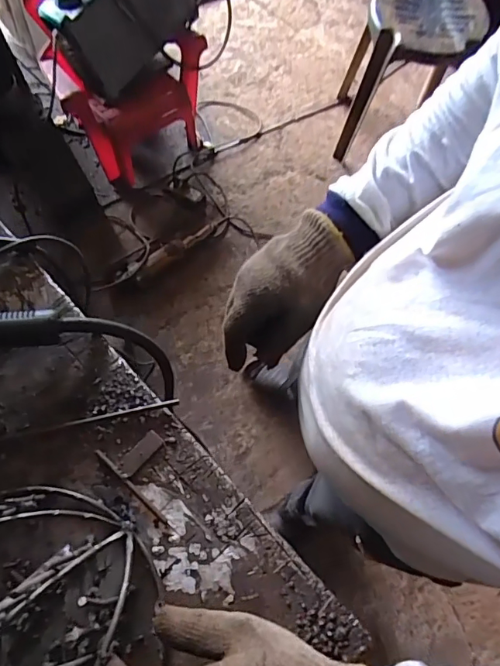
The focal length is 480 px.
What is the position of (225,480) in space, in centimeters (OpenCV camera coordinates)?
(-2.2, 12.7, 40.4)

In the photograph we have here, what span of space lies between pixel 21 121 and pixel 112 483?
1412 mm

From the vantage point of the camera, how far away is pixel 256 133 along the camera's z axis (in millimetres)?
1733

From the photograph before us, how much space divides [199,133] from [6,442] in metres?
1.504

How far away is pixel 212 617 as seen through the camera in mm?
305

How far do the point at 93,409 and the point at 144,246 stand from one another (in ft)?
3.718

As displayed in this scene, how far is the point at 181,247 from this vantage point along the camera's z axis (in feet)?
4.830

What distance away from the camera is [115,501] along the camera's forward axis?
0.399 metres

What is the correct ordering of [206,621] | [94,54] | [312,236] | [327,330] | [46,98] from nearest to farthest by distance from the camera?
[206,621] < [327,330] < [312,236] < [94,54] < [46,98]

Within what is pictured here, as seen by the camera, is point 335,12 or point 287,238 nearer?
point 287,238

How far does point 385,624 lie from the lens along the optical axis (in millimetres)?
1161

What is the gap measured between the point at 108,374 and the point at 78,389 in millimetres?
30

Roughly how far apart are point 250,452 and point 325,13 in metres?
1.736

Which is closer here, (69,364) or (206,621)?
(206,621)

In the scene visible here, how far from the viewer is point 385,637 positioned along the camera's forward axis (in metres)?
1.153

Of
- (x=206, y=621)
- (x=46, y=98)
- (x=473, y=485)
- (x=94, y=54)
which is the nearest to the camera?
(x=473, y=485)

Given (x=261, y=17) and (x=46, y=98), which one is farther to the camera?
(x=261, y=17)

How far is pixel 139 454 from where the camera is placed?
40.8 centimetres

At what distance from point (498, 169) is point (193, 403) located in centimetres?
115.6

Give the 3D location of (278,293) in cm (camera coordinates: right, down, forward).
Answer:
(2.5, -3.4, 43.8)

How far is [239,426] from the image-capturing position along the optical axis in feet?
4.355

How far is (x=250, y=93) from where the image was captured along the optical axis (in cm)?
181.7

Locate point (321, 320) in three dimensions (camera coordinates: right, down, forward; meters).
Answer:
(0.060, -0.009, 0.415)
